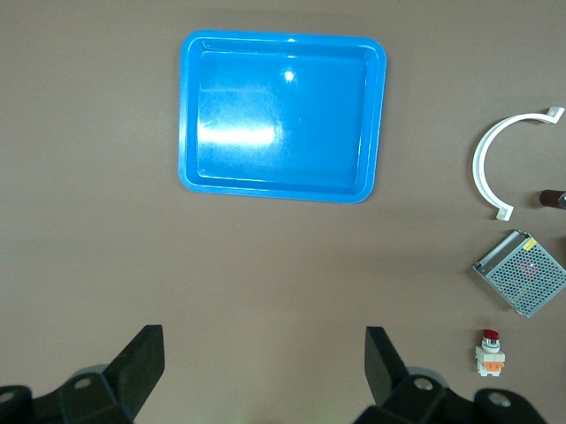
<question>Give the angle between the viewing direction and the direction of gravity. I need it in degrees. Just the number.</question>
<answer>9</answer>
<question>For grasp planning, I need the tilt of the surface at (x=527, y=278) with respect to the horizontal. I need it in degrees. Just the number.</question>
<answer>2</answer>
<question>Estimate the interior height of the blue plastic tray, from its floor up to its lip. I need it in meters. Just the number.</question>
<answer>0.03</answer>
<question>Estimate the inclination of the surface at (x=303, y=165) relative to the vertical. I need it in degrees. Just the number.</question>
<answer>90</answer>
